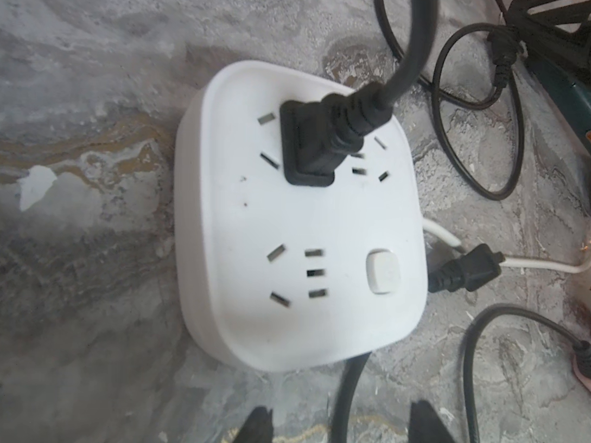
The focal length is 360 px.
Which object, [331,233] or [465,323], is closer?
[331,233]

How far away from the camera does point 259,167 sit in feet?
0.379

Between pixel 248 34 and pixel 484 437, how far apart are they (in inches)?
9.18

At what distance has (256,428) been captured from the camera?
86mm

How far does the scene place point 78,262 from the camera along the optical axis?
0.115 m

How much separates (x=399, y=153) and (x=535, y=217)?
20.3 cm

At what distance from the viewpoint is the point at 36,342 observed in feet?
0.350

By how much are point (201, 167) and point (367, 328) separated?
7.5 centimetres

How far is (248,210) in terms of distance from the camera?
0.111 m

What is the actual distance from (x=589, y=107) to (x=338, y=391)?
35.5 cm

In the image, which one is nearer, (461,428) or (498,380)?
(461,428)

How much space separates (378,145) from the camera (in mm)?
146

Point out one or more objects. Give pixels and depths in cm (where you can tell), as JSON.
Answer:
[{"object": "thin black cord", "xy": [341, 442]}, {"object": "white square plastic power strip", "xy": [303, 228], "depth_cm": 12.0}, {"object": "loose black plug", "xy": [468, 268], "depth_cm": 18.4}]

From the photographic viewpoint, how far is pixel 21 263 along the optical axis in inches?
4.25

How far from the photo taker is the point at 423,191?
0.206 metres

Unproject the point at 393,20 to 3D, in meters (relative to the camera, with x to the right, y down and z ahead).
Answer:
(0.062, -0.117, 0.219)

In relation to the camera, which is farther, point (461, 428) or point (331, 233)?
point (461, 428)

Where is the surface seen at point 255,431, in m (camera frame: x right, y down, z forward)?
(-0.008, 0.044, 0.084)
